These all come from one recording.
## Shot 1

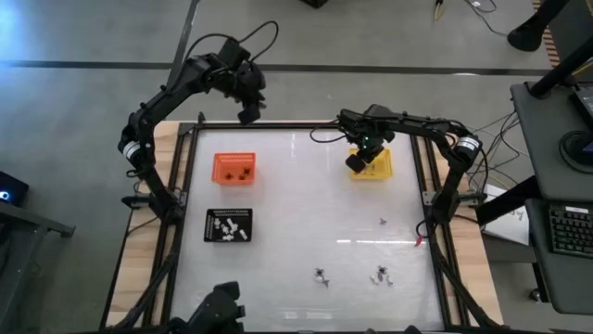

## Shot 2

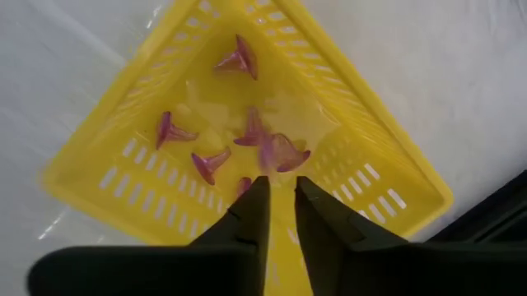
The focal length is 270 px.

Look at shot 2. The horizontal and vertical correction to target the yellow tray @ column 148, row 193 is 6.8 centimetres to the left and 1.5 centimetres down.
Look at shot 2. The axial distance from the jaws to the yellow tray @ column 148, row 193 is 2.3 centimetres.
